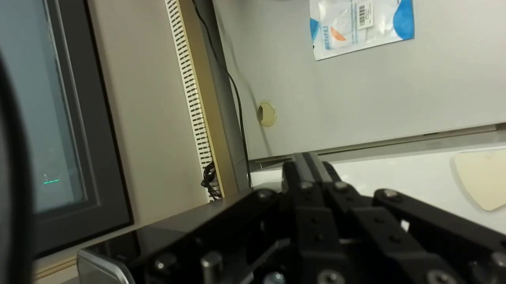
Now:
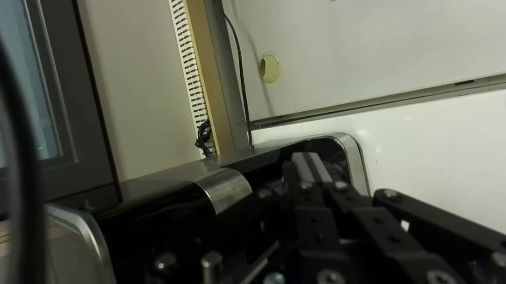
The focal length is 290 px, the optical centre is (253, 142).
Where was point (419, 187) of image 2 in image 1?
hidden
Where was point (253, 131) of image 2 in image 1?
[252, 174]
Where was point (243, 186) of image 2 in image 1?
hidden
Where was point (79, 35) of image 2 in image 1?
[102, 95]
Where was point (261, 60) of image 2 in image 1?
[259, 107]
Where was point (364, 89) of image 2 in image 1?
[348, 136]
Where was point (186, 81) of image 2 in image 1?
[193, 127]
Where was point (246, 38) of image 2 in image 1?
[246, 87]
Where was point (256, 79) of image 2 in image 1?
[255, 124]
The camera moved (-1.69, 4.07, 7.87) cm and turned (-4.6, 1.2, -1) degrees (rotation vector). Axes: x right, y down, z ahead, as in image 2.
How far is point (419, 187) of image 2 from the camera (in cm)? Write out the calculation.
Match in image 1: hidden, so can't triangulate
Depth ≈ 38.2 cm
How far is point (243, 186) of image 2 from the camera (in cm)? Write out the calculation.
Match in image 1: hidden, so can't triangulate
Depth ≈ 26.4 cm
